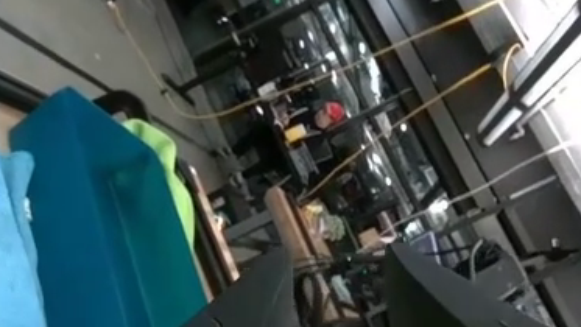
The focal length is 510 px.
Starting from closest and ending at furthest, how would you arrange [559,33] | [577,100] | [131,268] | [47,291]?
[47,291], [131,268], [559,33], [577,100]

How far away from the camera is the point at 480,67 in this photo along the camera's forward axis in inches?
184.61

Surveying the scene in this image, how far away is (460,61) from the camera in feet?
15.491

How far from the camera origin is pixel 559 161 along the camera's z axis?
14.640 ft

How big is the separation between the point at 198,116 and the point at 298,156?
1235mm

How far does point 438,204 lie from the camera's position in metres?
4.552

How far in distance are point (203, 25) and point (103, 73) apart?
1930 mm

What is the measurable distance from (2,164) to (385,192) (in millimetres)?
4242

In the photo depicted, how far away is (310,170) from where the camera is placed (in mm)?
4452

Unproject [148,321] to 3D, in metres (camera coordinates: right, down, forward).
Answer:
(-0.156, 0.174, 0.549)

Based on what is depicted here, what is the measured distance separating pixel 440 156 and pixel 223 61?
2.267 m

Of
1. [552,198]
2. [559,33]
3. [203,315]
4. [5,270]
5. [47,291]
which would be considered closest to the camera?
[203,315]

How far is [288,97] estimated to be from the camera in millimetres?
4721

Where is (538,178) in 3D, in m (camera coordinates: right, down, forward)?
(2.242, 0.135, 4.545)

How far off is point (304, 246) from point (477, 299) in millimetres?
2197

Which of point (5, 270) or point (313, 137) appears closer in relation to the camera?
point (5, 270)

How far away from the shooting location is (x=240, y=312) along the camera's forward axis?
72 mm

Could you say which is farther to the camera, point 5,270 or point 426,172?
point 426,172

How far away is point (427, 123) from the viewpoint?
15.370 ft

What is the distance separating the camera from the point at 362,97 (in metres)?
4.718

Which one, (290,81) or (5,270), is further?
(290,81)

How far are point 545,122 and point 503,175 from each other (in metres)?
0.606

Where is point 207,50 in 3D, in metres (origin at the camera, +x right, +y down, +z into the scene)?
(-0.829, -1.132, 5.109)
